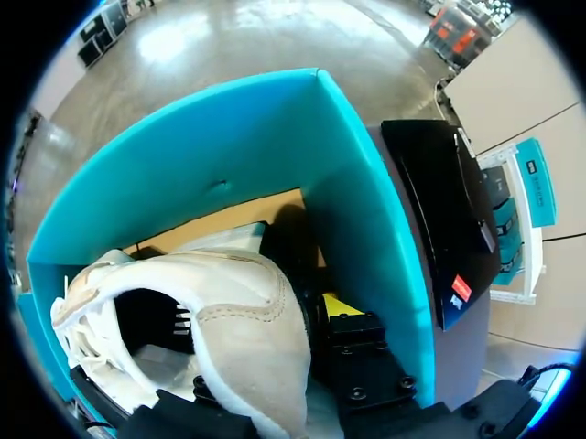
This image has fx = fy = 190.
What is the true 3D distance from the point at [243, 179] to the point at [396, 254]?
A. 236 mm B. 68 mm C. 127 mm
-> C. 127 mm
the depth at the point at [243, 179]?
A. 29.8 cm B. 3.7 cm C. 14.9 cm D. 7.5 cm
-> C. 14.9 cm
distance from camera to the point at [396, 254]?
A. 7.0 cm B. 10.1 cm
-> A. 7.0 cm
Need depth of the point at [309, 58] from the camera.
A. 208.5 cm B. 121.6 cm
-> B. 121.6 cm
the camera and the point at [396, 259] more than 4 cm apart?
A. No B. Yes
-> B. Yes
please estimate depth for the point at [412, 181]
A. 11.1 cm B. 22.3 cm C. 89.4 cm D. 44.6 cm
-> B. 22.3 cm
